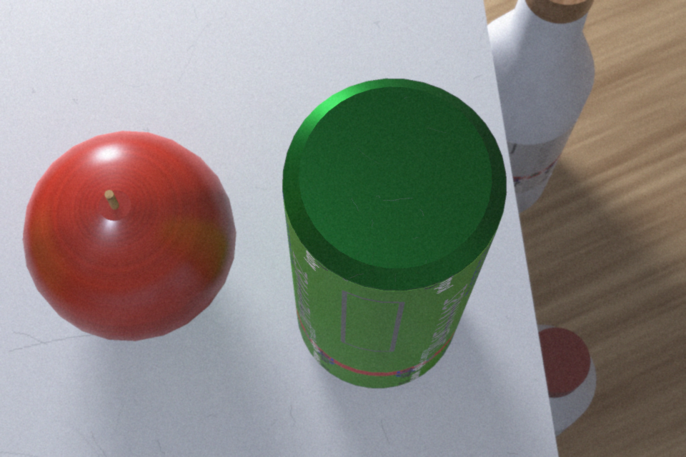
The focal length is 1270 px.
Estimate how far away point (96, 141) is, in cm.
38.6
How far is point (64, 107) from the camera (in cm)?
44.5
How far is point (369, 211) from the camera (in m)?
0.29
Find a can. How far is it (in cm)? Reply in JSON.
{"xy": [389, 226], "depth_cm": 29.2}
